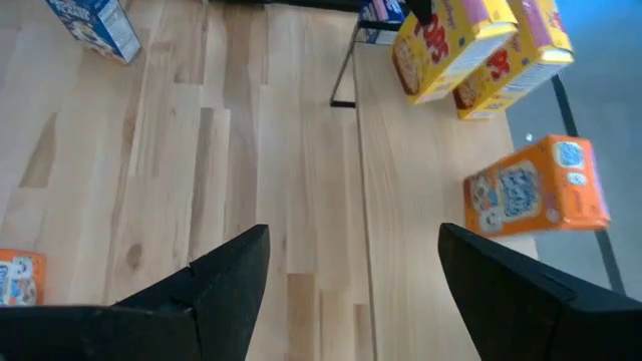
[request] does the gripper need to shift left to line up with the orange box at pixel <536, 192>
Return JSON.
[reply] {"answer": false}
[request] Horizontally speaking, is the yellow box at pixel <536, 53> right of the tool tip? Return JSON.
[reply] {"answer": true}
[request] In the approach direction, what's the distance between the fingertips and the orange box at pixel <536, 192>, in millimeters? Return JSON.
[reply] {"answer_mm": 150}
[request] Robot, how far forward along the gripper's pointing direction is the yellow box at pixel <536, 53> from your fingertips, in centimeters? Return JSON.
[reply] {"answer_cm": 22}
